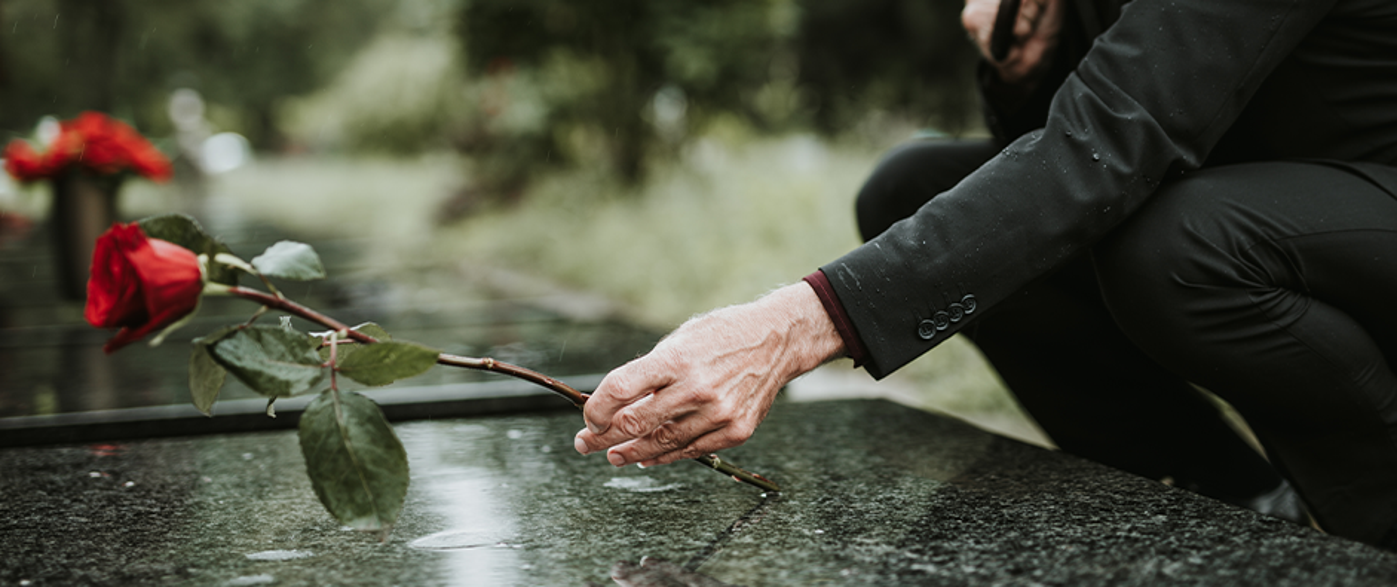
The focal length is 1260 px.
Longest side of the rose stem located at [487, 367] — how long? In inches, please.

14.5

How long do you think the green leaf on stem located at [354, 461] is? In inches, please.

3.4

